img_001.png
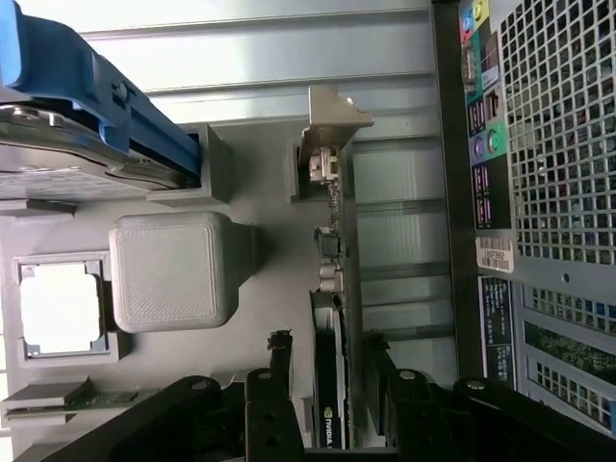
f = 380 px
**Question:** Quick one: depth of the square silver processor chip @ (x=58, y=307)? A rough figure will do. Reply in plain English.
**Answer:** The image puts the square silver processor chip @ (x=58, y=307) at a depth of 21 cm.

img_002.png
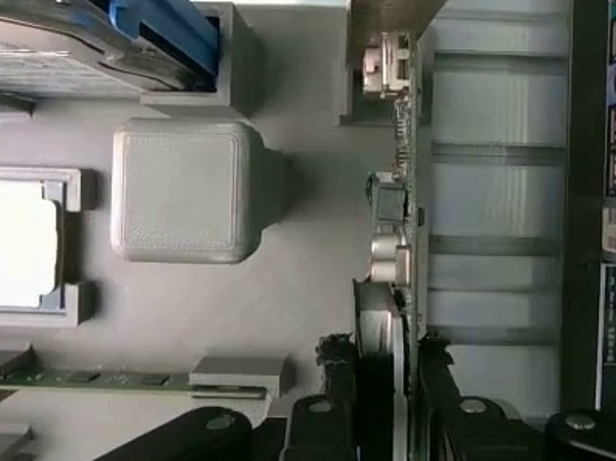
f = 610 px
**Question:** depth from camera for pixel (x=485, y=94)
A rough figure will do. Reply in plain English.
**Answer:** The distance between the lens and pixel (x=485, y=94) is 25 cm.

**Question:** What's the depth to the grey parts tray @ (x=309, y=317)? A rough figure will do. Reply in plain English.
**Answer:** In this image, the depth of the grey parts tray @ (x=309, y=317) is roughly 26 cm.

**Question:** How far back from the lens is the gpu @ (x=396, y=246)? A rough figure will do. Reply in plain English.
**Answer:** Measured from the camera, the gpu @ (x=396, y=246) is 15 cm away.

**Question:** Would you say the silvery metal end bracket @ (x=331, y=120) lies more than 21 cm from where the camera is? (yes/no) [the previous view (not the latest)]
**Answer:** no

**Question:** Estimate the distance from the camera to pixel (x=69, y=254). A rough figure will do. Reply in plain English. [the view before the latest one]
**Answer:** The z-distance from the camera to pixel (x=69, y=254) is 22 cm.

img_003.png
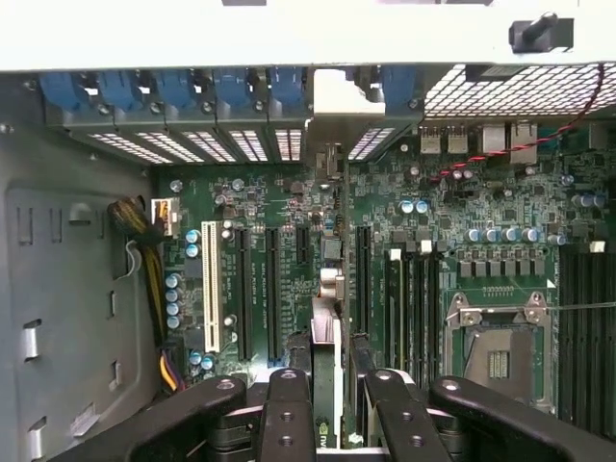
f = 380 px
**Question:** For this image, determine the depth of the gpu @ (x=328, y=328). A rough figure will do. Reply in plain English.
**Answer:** The depth of the gpu @ (x=328, y=328) is 14 cm.

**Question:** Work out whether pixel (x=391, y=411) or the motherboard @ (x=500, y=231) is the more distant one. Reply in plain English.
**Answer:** Measured from the camera, the farther of pixel (x=391, y=411) and the motherboard @ (x=500, y=231) is the motherboard @ (x=500, y=231).

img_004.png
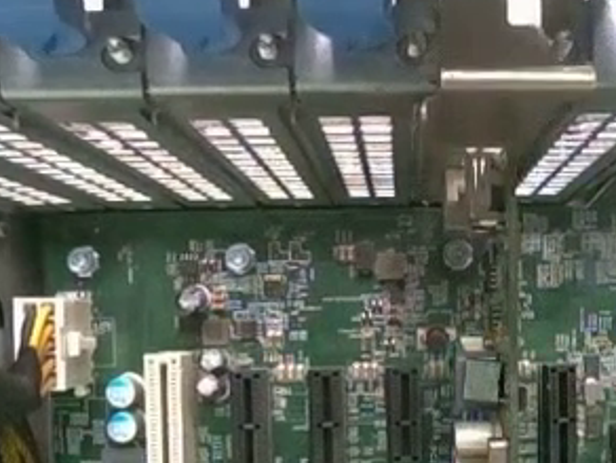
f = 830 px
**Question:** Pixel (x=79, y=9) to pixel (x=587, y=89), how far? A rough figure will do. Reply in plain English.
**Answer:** Straight-line distance, pixel (x=79, y=9) to pixel (x=587, y=89): 7 cm.

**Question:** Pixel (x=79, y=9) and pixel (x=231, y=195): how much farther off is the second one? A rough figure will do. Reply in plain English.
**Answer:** Pixel (x=231, y=195) is more remote from the camera than pixel (x=79, y=9) by 9 cm.

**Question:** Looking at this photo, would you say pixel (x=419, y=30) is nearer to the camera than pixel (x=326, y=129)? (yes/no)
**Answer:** yes

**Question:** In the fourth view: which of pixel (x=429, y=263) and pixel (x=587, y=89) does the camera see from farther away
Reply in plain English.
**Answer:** For pixel (x=429, y=263) versus pixel (x=587, y=89), the deeper object is pixel (x=429, y=263).

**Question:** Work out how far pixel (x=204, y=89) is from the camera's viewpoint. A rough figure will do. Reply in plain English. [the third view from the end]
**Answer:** The camera is separated from pixel (x=204, y=89) by 22 cm.

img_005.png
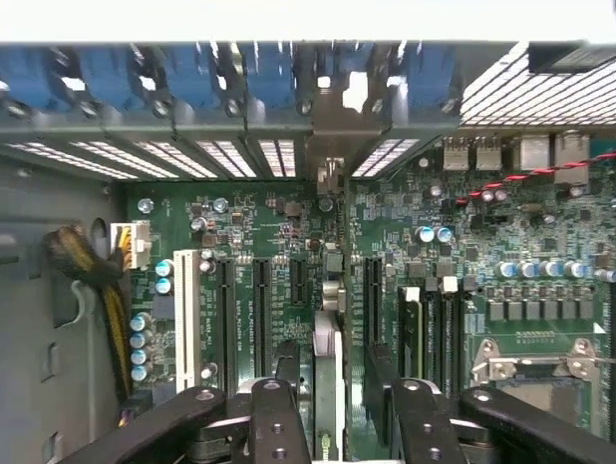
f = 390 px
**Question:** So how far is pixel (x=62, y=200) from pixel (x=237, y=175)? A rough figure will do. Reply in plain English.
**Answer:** In the real scene, pixel (x=62, y=200) and pixel (x=237, y=175) are separated by 8 cm, point to point.

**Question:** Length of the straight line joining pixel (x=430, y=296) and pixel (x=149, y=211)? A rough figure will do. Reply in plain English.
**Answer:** The vector from pixel (x=430, y=296) to pixel (x=149, y=211) has a length of 16 cm.

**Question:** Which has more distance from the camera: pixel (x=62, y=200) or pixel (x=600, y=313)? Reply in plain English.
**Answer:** From the camera's viewpoint, the farther of pixel (x=600, y=313) and pixel (x=62, y=200) is pixel (x=600, y=313).

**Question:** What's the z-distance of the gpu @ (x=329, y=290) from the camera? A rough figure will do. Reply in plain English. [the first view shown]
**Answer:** The distance from the camera to the gpu @ (x=329, y=290) is 16 cm.

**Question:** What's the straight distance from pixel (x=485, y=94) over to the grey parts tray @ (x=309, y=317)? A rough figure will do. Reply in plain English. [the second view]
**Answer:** Pixel (x=485, y=94) and the grey parts tray @ (x=309, y=317) are 12 cm apart.

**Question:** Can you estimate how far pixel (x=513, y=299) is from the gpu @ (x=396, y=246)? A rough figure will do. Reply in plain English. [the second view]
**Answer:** Measured point to point, the gpu @ (x=396, y=246) and pixel (x=513, y=299) are 13 cm apart.

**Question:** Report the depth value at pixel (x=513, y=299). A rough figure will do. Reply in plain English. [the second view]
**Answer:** Looking through the camera, pixel (x=513, y=299) is about 26 cm away.

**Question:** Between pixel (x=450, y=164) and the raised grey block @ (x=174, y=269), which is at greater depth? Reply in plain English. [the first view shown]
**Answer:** Comparing the raised grey block @ (x=174, y=269) and pixel (x=450, y=164), the more distant object is pixel (x=450, y=164).

